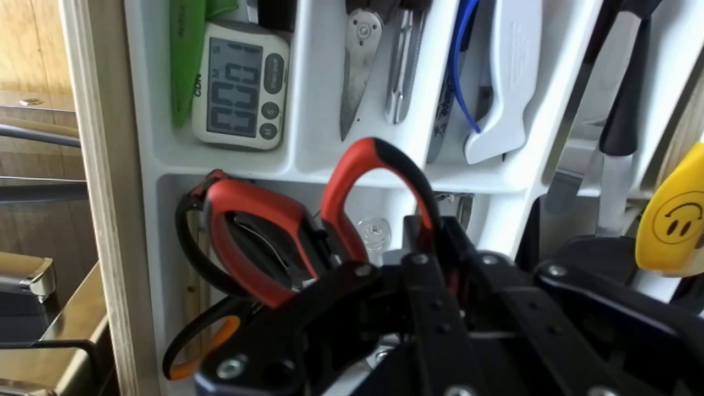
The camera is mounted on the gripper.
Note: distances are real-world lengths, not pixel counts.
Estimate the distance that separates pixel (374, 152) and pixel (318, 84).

171mm

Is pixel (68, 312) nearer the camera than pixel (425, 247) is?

No

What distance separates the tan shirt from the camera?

No tan shirt visible

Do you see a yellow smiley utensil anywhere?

Yes

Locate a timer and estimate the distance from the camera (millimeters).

(240, 86), 280mm

